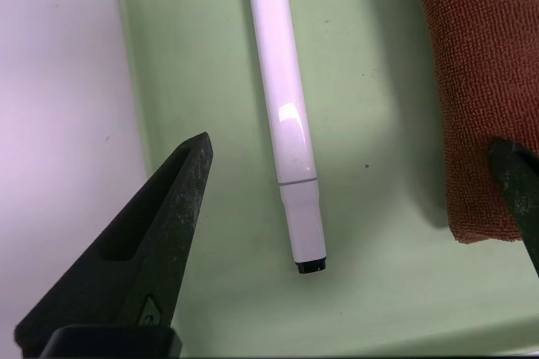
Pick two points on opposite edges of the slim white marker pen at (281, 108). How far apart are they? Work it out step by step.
Physical size ≈ 1.5 cm
Edge pixels: (267, 111), (304, 105)
Size in pixels = √((304 − 267)² + (111 − 105)²) = 37 px
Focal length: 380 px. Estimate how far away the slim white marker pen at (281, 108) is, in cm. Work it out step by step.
Distance = focal length × physical size / size in pixels = 380 × 1.5 / 37 = 15.4 cm
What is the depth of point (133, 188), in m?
0.161
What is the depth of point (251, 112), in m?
0.160
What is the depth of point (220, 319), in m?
0.159
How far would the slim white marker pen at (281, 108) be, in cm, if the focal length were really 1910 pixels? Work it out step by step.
Distance = focal length × physical size / size in pixels = 1910 × 1.5 / 37 = 77.4 cm
